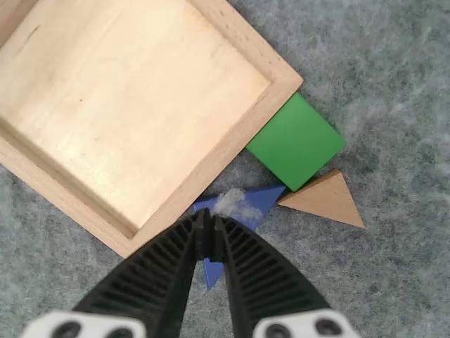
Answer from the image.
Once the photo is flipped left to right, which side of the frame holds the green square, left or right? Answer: left
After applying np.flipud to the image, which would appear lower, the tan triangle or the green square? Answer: the green square
